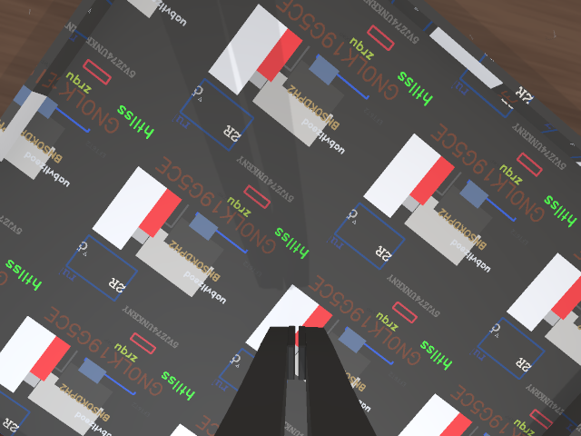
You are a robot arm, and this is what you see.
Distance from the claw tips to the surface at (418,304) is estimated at 5.1 cm.
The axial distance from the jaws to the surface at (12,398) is 1.0 cm.
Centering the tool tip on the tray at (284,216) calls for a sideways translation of 0.5 cm to the left.
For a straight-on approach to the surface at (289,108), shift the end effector 0.3 cm to the left and 8.3 cm up.
